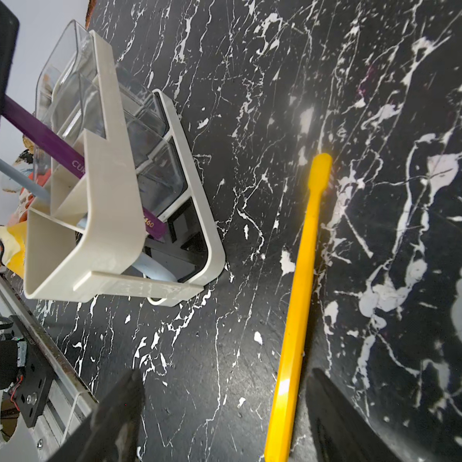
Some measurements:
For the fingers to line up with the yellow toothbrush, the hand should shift 4.0 cm right.
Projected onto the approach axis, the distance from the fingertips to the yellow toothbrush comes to 4.8 cm.
